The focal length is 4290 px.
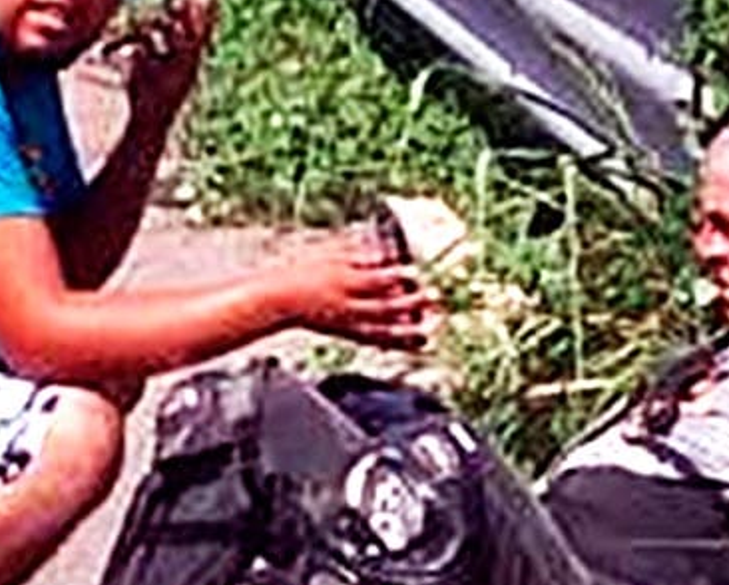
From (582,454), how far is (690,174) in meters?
0.70

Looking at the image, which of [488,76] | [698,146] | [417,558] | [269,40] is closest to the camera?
[417,558]

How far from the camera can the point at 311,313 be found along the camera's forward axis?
16.5 feet

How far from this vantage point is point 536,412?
630cm

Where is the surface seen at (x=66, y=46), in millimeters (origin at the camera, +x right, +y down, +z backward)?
(-382, -316, -5502)

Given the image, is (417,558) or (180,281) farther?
(180,281)

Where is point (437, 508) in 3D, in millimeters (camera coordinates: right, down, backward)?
(81, 240, -4769)

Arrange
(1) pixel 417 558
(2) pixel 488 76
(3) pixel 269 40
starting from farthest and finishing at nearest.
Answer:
1. (3) pixel 269 40
2. (2) pixel 488 76
3. (1) pixel 417 558

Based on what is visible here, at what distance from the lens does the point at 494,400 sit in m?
6.36

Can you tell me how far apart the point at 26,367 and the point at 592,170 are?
53.4 inches

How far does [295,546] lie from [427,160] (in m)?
3.21

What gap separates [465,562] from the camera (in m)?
4.80

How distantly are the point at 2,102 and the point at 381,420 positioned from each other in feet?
2.54

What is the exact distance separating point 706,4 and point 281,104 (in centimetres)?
312

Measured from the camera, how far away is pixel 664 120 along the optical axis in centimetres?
623

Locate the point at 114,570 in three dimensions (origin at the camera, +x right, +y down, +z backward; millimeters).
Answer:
(-302, 335, -5169)

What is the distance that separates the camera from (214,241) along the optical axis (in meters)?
8.46

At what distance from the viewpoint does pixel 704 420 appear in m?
5.28

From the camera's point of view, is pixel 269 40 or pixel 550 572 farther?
pixel 269 40

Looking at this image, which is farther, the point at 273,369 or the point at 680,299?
the point at 680,299

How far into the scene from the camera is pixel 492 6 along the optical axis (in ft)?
25.2

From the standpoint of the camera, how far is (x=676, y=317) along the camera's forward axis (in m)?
6.14

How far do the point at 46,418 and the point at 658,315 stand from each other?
47.0 inches
